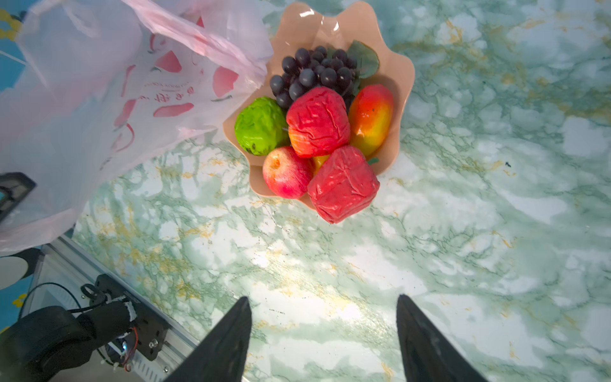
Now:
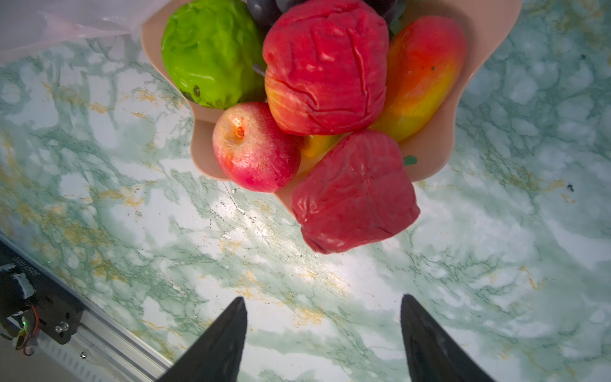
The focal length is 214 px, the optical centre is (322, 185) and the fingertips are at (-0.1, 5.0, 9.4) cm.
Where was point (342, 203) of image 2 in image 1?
[334, 184]
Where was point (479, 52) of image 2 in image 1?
[402, 95]
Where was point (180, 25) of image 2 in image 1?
[245, 116]
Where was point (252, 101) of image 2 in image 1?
[282, 146]
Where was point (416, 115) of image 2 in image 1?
[372, 135]
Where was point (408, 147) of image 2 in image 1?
[376, 155]
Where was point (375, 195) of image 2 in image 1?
[351, 176]
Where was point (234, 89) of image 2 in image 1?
[272, 142]
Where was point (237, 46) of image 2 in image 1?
[273, 120]
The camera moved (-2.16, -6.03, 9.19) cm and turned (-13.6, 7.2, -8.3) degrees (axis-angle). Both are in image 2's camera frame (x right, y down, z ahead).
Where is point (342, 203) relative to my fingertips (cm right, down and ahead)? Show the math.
Match in image 1: (334, 184)
Lens distortion: small
Corrected for the turn = (334, 184) rotated by (13.6, -7.2, 8.3) degrees = (311, 132)
Shift in y = 132 - 203 = -71 px
Pixels from centre = 132 - 185 = -53 px
Depth = (focal length * move down - pixels from centre * move ahead) / shift = (214 * (-6.03) - (-53) * 9.19) / (-71) = (-1290.42 - (-487.07)) / (-71) = -803.35 / (-71) = 11.3 cm
Right of the camera = (x - centre x) * depth / focal length = (342 - 322) * 11.3 / 214 = 1.1 cm
Down from the camera = (y - centre y) * depth / focal length = (203 - 185) * 11.3 / 214 = 1.0 cm
Offset = (right, down, depth) - fingertips = (1.1, 1.0, 11.3) - (-0.1, 5.0, 9.4) = (1.2, -4.0, 1.9) cm
Would the fingertips close on that exact spot? no
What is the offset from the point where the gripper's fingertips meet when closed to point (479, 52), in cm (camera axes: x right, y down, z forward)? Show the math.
Match in image 1: (402, 95)
Lens distortion: small
Corrected for the turn = (402, 95) rotated by (13.6, -7.2, 8.3) degrees = (398, 46)
Shift in x = 398 - 479 = -81 px
Pixels from centre = 398 - 322 = 76 px
Depth = (focal length * move right - pixels from centre * move ahead) / shift = (214 * (-2.16) - 76 * 9.19) / (-81) = (-462.24 - 698.44) / (-81) = -1160.68 / (-81) = 14.3 cm
Right of the camera ≈ 10.5 cm
Down from the camera ≈ -8.4 cm
Offset = (right, down, depth) - fingertips = (10.5, -8.4, 14.3) - (-0.1, 5.0, 9.4) = (10.6, -13.4, 4.9) cm
Would the fingertips close on that exact spot? no
